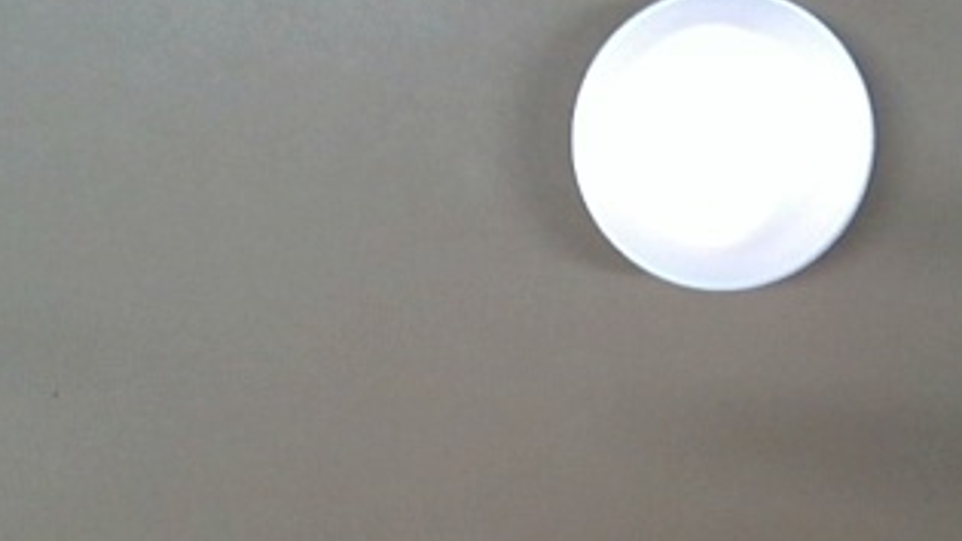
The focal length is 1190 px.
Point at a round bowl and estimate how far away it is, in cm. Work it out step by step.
Position in the image: (725, 142)
Opposite edges: (572, 139), (874, 139)
Span in pixels = 874 - 572 = 302 px
Actual span ≈ 12.4 cm
Depth = focal length · actual span / span in pixels = 1190 · 12.4 / 302 = 48.9 cm
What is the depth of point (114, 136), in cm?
52.1
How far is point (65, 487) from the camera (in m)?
0.559
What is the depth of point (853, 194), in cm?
48.8
